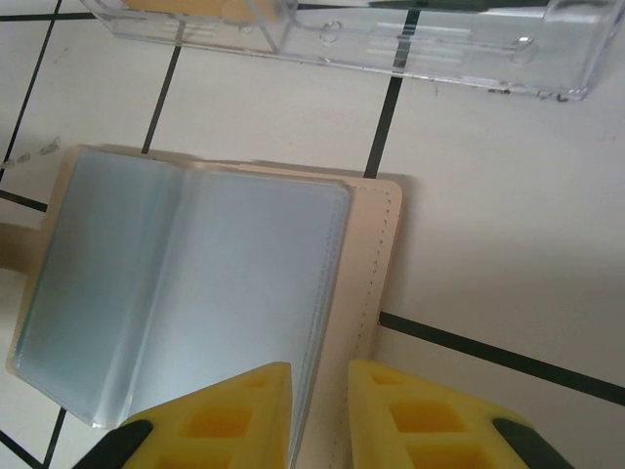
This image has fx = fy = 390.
- Roughly how far is point column 83, row 197 from point column 621, row 114 in the actual scene?
- 18.3 centimetres
- what is distance of point column 334, row 295 to the camera
- 11.4 centimetres
- Tell me how far into the scene point column 395, row 193 sits, measured from the camera.
- 11.5 centimetres
